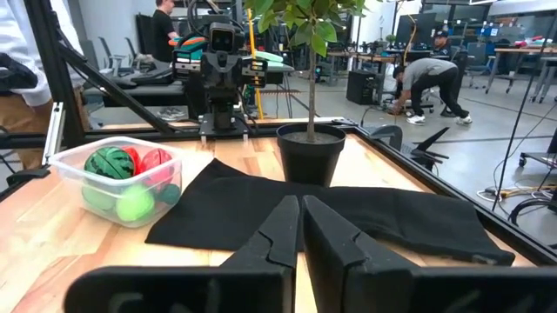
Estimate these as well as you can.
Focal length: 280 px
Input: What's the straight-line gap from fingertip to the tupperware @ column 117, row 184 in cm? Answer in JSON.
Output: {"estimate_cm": 32.3}
